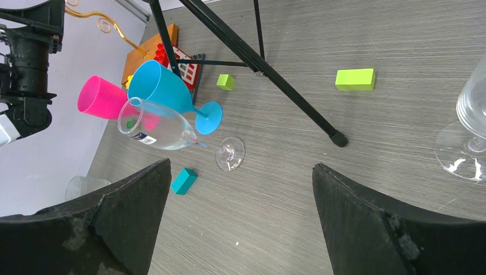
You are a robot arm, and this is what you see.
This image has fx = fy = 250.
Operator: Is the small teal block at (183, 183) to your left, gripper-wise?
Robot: Yes.
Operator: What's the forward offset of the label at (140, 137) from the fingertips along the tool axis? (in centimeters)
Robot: 11.4 cm.
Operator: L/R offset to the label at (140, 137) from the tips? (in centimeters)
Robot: 12.6 cm to the left.
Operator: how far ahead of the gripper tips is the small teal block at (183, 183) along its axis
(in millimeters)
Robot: 160 mm.
